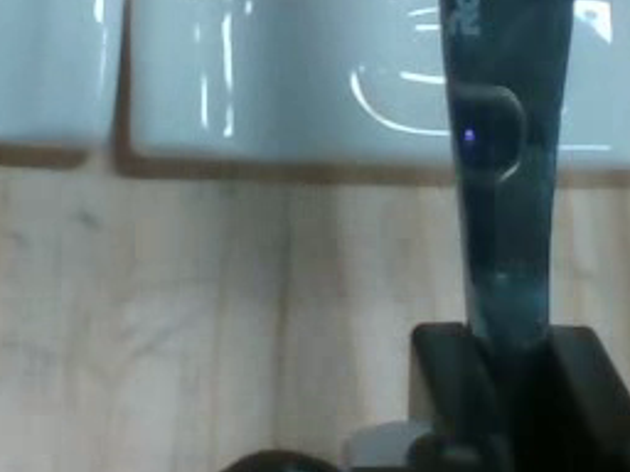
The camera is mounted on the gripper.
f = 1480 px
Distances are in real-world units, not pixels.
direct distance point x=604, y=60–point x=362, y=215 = 2 inches
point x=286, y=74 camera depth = 10 inches
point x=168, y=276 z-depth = 10 inches
